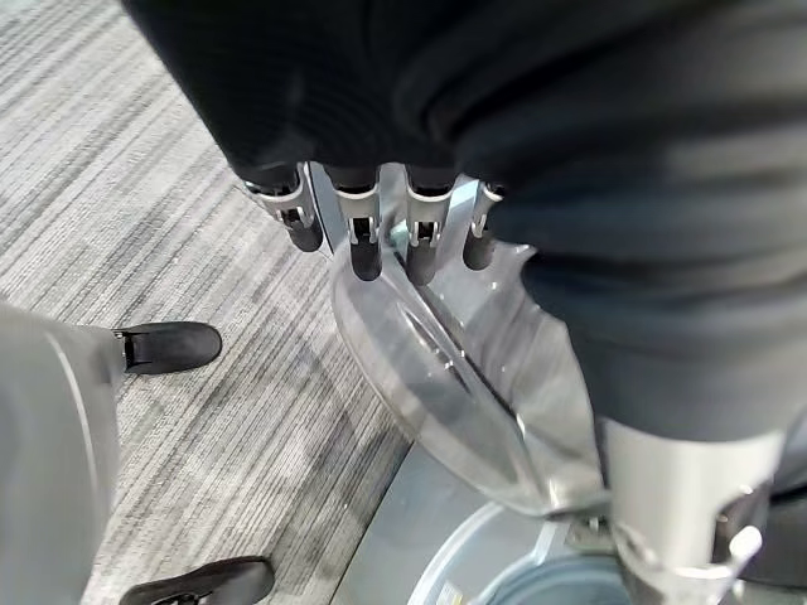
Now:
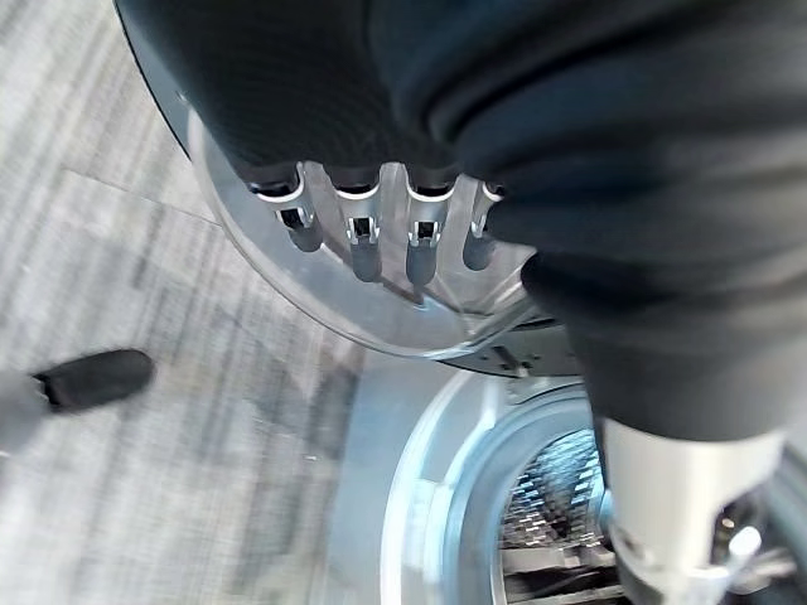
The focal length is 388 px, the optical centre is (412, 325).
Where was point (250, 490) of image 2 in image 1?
[282, 519]
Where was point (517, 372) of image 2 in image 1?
[588, 522]
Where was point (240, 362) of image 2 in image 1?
[313, 392]
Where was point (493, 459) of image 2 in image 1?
[530, 597]
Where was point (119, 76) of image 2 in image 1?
hidden
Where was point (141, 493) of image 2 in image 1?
[190, 485]
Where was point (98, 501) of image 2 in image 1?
[153, 479]
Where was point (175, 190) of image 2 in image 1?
hidden
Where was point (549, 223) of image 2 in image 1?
on the gripper
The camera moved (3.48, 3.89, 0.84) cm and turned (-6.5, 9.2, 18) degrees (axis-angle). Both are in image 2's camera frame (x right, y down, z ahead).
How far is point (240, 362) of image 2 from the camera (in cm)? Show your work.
Match in image 1: (313, 392)
Lens distortion: small
Corrected for the turn = (313, 392) rotated by (6.5, -9.2, -18) degrees = (267, 388)
Parallax in x = 267 - 240 = 27 px
Pixels from centre = 267 - 412 = -145 px
Depth = (focal length * move right - pixels from centre * move ahead) / parallax = (388 * 3.48 - (-145) * 0.84) / 27 = (1350.24 - (-121.8)) / 27 = 1472.04 / 27 = 54.5 cm
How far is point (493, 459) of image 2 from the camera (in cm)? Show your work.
Match in image 1: (530, 597)
Lens distortion: small
Corrected for the turn = (530, 597) rotated by (6.5, -9.2, -18) degrees = (523, 492)
Parallax in y = 492 - 459 = 33 px
Pixels from centre = 492 - 325 = 167 px
Depth = (focal length * move down - pixels from centre * move ahead) / parallax = (388 * 3.89 - 167 * 0.84) / 33 = (1509.32 - 140.28) / 33 = 1369.04 / 33 = 41.5 cm
